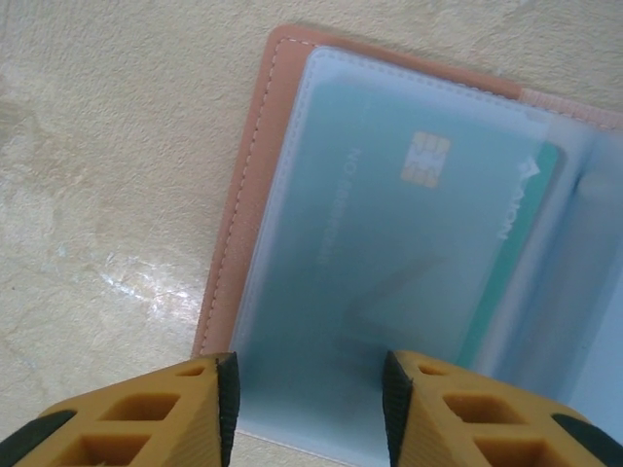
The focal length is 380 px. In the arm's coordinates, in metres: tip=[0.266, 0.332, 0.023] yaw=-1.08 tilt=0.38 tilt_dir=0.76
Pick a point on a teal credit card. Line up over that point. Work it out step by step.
Teal credit card: pixel (407, 195)
Where the gripper would land: (311, 369)
Gap right in the picture ≈ 0.022 m
Gap up in the picture ≈ 0.043 m
Picture right, in the arm's axes = (cos(yaw), sin(yaw)) = (cos(-1.08), sin(-1.08)) = (0.471, -0.882)
Picture up, in the arm's axes = (-sin(yaw), cos(yaw)) = (0.882, 0.471)
Move = gap right × picture right + gap up × picture up = 0.022 × (0.471, -0.882) + 0.043 × (0.882, 0.471) = (0.048, 0.001) m
Goal = tip + move = (0.266, 0.332) + (0.048, 0.001) = (0.314, 0.333) m
Distance to move = √(0.048² + 0.001²) = 0.048 m
Lined up before the move (within 0.02 m)? 0.048 ≥ 0.02, so no
